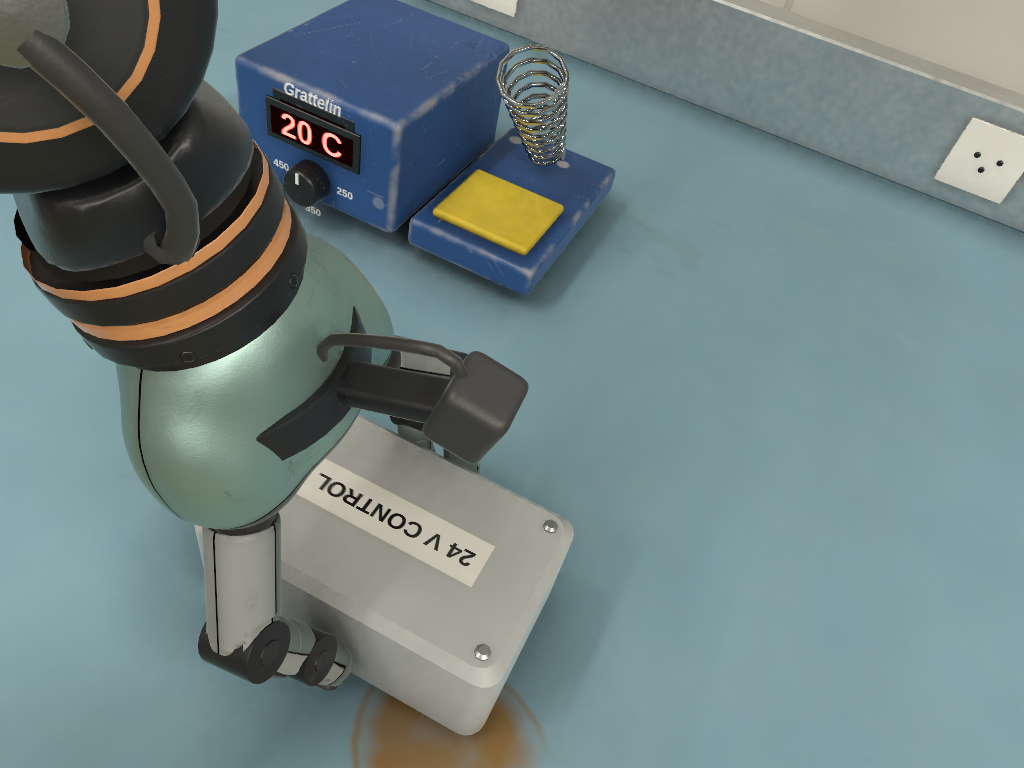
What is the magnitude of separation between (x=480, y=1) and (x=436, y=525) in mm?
596

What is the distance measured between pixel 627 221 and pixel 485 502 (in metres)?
0.31

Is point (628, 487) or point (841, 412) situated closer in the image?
point (628, 487)

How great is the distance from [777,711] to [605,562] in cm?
9.6

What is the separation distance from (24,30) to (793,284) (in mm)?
514

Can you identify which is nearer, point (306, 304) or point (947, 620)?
point (306, 304)

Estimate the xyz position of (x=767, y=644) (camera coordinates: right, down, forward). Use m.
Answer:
(0.116, 0.118, 0.359)

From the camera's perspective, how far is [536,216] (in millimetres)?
491

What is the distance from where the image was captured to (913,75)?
62.1 cm

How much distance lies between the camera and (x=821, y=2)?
693 millimetres

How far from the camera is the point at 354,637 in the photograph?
0.29m

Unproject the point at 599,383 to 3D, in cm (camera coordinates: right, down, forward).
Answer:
(5.0, 0.0, 45.3)

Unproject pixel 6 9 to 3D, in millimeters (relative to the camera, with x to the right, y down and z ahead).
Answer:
(-70, -52, 110)

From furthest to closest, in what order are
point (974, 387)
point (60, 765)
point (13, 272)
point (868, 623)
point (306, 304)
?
point (974, 387) > point (13, 272) > point (868, 623) > point (60, 765) > point (306, 304)

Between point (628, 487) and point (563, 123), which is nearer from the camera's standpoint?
point (628, 487)

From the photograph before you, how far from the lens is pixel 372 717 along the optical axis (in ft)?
1.01

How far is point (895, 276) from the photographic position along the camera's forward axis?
0.58 meters

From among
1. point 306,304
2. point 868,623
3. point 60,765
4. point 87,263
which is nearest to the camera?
point 87,263

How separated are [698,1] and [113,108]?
638mm

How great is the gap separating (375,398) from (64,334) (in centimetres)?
28.3

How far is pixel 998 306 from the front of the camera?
57.7 centimetres

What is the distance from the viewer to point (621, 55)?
0.71 meters

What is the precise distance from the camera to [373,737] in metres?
0.30
